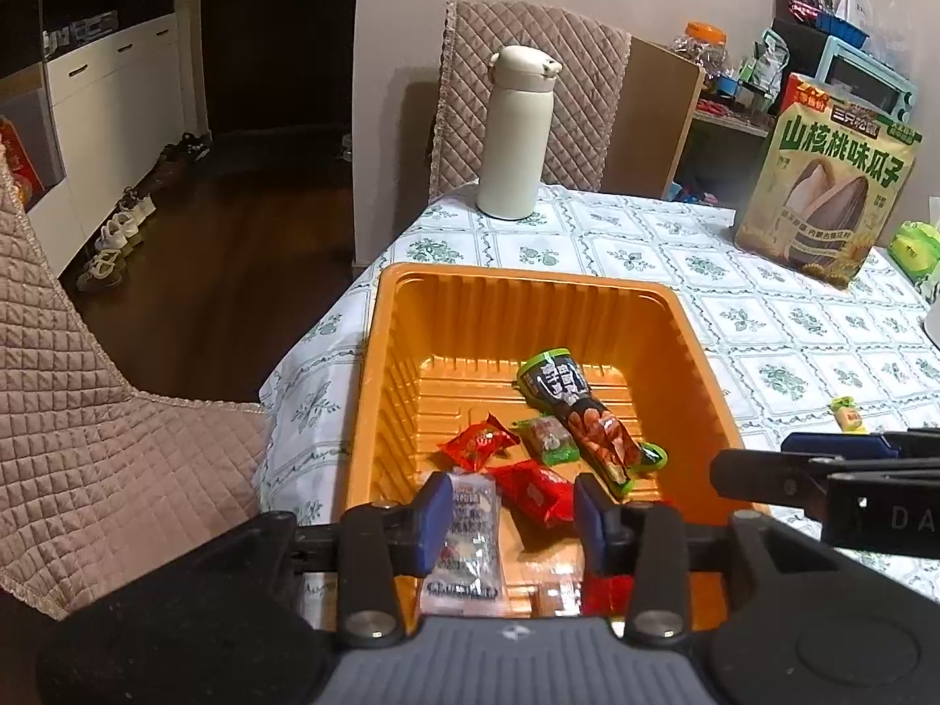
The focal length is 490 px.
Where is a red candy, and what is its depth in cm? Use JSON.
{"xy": [485, 438], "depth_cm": 29.2}
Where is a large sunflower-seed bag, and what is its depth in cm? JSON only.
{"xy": [837, 167], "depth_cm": 45.1}
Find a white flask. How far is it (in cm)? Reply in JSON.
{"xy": [522, 71], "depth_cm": 41.0}
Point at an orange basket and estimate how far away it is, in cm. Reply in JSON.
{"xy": [452, 334], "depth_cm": 34.9}
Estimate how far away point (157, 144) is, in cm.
186.4
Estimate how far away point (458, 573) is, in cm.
22.9
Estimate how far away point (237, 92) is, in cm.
221.5
